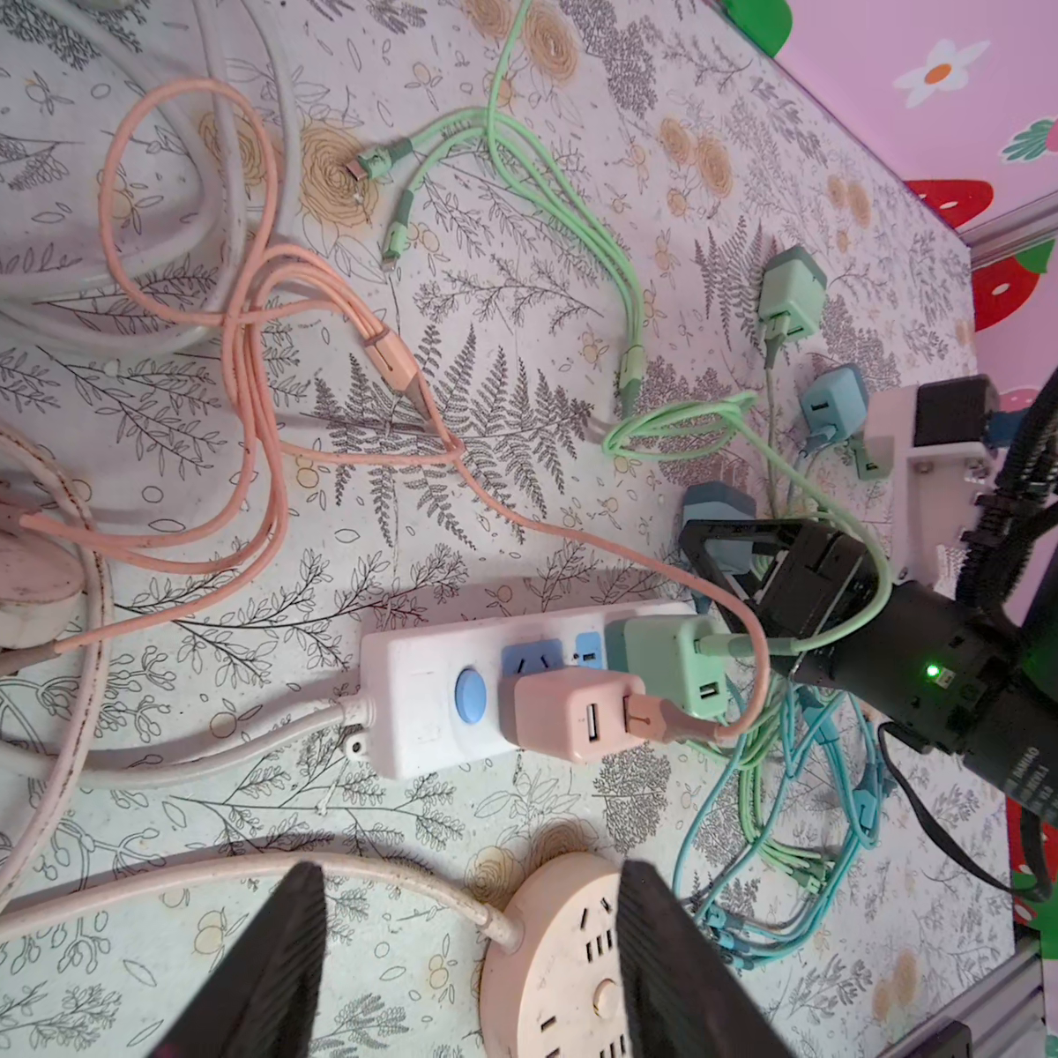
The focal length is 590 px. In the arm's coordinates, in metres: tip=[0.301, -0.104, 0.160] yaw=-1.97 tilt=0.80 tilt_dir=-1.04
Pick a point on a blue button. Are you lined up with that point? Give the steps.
Blue button: pixel (467, 689)
Spot straight below the gripper: (263, 760)
Gap right in the image ≈ 0.074 m
Gap up in the image ≈ 0.021 m
Image right, in the arm's axes = (cos(yaw), sin(yaw)) = (cos(-1.97), sin(-1.97)) = (-0.389, -0.921)
Image up, in the arm's axes = (-sin(yaw), cos(yaw)) = (0.921, -0.389)
Move = gap right × image right + gap up × image up = 0.074 × (-0.389, -0.921) + 0.021 × (0.921, -0.389) = (-0.009, -0.076) m
Goal = tip + move = (0.301, -0.104) + (-0.009, -0.076) = (0.292, -0.180) m
Length of the move = √((-0.009)² + (-0.076)²) = 0.077 m
Lined up (within 0.02 m)? 0.077 ≥ 0.02, so no
